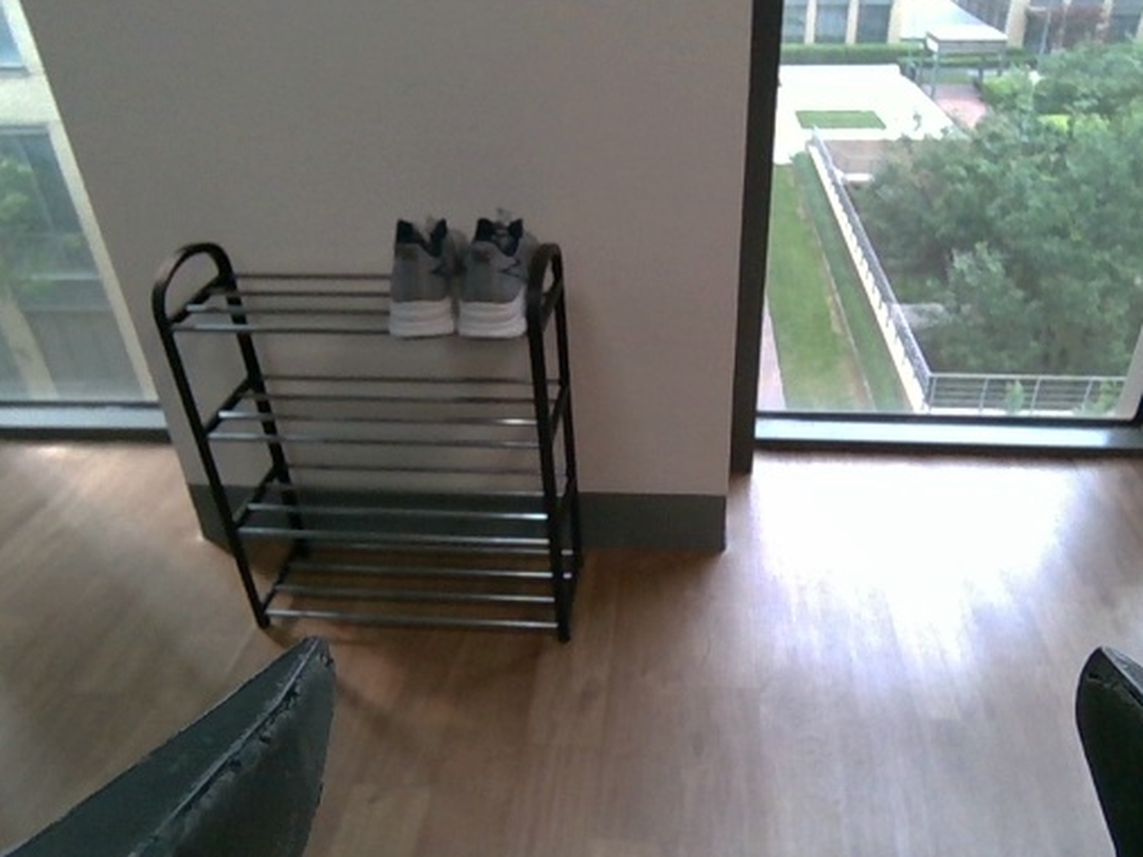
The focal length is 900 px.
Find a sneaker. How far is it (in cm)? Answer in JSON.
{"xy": [424, 253], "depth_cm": 103.0}
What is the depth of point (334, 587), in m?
1.353
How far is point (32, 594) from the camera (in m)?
1.366
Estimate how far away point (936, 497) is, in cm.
155.4
